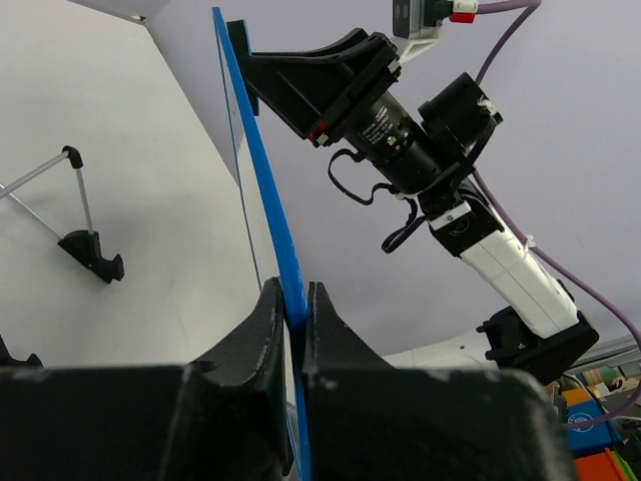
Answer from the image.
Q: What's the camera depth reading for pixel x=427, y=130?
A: ~36.1 cm
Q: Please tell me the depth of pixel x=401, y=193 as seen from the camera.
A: ~40.7 cm
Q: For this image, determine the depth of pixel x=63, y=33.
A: ~57.2 cm
